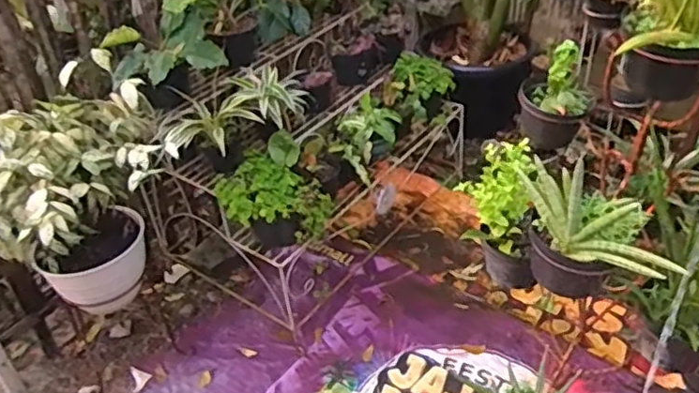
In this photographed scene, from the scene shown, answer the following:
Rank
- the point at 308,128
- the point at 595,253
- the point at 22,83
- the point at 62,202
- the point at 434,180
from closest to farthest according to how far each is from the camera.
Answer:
the point at 595,253 < the point at 62,202 < the point at 22,83 < the point at 308,128 < the point at 434,180

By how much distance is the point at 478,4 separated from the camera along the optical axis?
8.670 feet

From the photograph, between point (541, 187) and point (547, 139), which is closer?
point (541, 187)

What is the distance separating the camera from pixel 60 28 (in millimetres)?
1720

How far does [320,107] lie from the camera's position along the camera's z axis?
2.035m

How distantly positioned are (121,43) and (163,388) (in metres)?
1.018

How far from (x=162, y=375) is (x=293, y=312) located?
448 millimetres

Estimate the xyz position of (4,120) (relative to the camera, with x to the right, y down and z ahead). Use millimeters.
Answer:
(-728, -160, 1327)

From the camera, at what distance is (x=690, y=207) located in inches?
55.46

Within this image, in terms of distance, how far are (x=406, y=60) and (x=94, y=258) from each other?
1321 mm

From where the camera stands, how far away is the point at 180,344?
6.567 ft

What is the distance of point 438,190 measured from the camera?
2.479 meters

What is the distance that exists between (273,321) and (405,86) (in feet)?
2.990

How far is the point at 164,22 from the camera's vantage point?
169.6 cm

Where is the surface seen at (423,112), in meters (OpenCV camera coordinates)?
(0.256, -0.292, 2.169)

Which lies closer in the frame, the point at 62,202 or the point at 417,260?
the point at 62,202

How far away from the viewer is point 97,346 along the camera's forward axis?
1991mm

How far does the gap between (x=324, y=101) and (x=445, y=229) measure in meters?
0.755

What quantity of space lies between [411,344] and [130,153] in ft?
3.347

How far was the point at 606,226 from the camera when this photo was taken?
100.8cm

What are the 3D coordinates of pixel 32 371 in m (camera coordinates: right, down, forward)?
(-0.959, 0.531, 1.901)

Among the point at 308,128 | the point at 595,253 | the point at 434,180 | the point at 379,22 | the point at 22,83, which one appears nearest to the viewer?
the point at 595,253

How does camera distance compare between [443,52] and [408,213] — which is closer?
[408,213]
